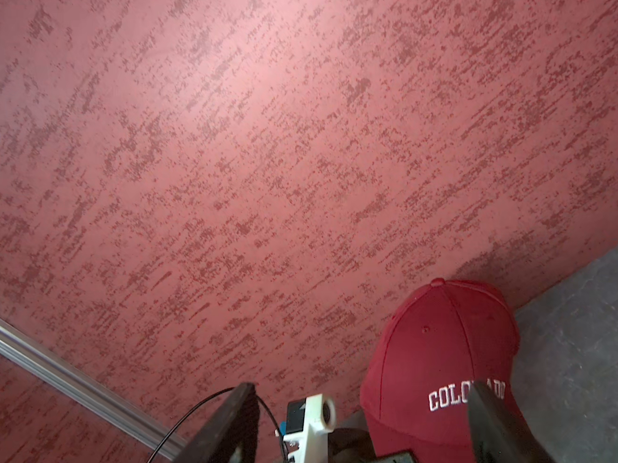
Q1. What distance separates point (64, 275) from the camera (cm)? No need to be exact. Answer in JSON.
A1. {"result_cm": 68}

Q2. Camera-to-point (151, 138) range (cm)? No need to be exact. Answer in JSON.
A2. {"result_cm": 52}

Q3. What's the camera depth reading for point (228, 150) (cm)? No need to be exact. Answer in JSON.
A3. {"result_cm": 50}

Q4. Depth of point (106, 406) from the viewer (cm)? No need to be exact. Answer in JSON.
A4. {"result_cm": 80}

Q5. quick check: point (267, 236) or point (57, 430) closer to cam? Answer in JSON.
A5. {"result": "point (267, 236)"}

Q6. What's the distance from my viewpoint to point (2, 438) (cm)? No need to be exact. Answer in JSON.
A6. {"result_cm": 70}

